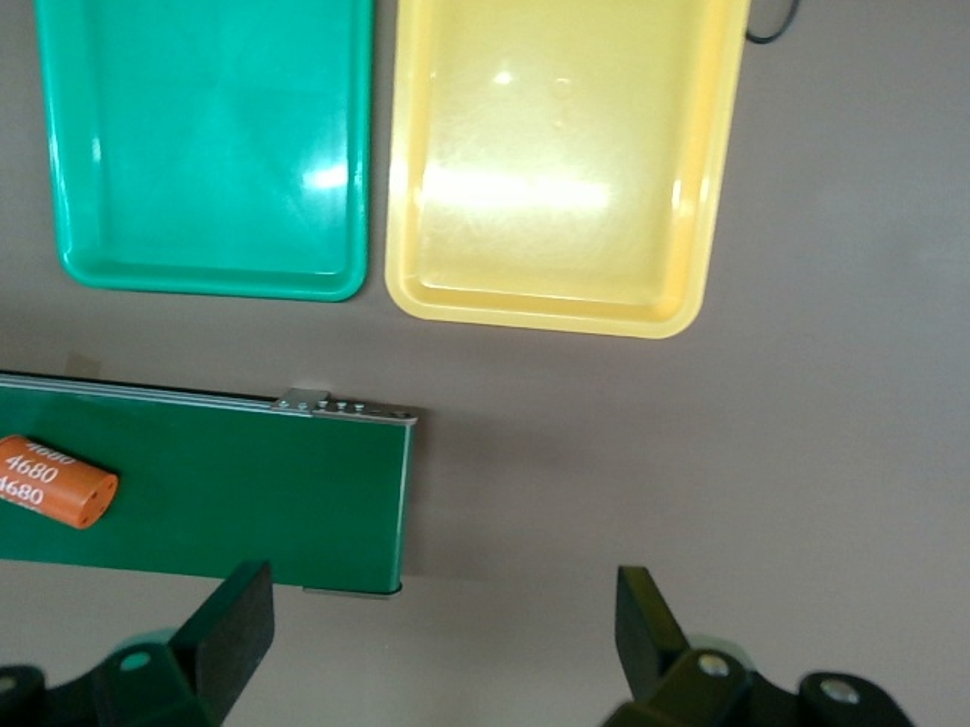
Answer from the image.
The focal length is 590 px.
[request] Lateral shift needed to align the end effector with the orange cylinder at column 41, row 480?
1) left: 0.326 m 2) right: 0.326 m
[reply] 1
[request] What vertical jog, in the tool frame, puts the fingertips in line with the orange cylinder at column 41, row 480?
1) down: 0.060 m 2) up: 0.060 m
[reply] 1
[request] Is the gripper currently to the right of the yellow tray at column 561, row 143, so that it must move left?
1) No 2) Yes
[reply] 1
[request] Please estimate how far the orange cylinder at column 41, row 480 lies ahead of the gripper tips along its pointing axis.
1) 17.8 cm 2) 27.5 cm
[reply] 2
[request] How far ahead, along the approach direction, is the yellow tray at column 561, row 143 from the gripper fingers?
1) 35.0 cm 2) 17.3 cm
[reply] 1
